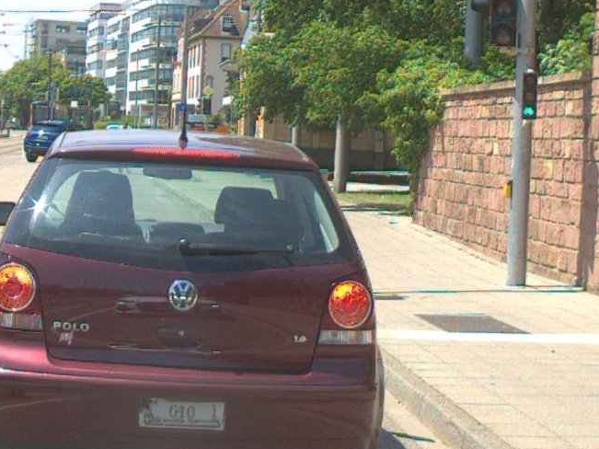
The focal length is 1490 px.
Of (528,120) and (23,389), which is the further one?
(528,120)

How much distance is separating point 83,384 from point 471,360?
4.92m

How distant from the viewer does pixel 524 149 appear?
1538cm

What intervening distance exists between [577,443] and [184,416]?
2.49 meters

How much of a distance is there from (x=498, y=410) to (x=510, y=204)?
10.6m

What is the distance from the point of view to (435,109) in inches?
868

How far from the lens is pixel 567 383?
892 centimetres

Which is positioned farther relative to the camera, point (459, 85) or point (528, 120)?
point (459, 85)

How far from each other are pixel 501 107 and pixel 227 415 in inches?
550

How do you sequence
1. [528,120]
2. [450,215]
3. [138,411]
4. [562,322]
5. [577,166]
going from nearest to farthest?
[138,411]
[562,322]
[577,166]
[528,120]
[450,215]

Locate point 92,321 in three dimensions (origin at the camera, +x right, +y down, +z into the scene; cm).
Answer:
(-75, 33, 535)

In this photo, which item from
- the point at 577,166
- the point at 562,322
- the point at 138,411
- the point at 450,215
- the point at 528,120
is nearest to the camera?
the point at 138,411

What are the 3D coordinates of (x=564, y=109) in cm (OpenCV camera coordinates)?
(284, -120, 1633)

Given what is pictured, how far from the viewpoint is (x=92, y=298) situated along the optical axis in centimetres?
536

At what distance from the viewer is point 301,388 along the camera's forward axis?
5394mm

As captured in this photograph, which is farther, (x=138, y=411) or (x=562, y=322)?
(x=562, y=322)

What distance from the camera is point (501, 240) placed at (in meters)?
18.7

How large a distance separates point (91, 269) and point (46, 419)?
538mm

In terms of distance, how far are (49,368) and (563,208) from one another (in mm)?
11540

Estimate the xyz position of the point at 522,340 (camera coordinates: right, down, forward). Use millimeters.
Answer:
(1577, 786, 10864)

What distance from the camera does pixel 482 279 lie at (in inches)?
629

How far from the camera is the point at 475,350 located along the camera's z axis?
1037 cm

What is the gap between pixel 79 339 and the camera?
17.7 ft
